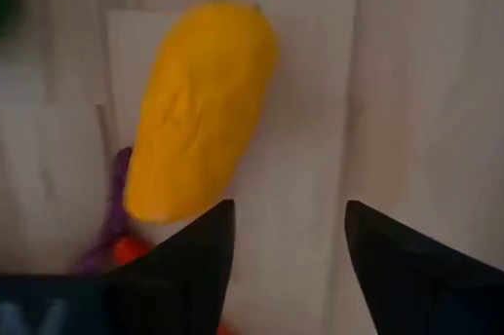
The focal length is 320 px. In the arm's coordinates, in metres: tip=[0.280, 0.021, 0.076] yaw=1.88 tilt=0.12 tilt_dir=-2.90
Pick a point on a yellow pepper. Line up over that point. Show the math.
Yellow pepper: pixel (212, 72)
Spot straight below the gripper: (282, 160)
Offset right in the picture ~ -0.034 m
Offset up in the picture ~ 0.051 m
Picture right, in the arm's axes = (cos(yaw), sin(yaw)) = (cos(1.88), sin(1.88)) = (-0.304, 0.953)
Picture up, in the arm's axes = (-sin(yaw), cos(yaw)) = (-0.953, -0.304)
Move = offset right * picture right + offset up * picture up = -0.034 * (-0.304, 0.953) + 0.051 * (-0.953, -0.304) = (-0.038, -0.048) m
Goal = tip + move = (0.280, 0.021) + (-0.038, -0.048) = (0.242, -0.027) m
Length of the move = sqrt((-0.038)**2 + (-0.048)**2) = 0.061 m
Already lined up (within 0.02 m)? 0.061 >= 0.02, so no
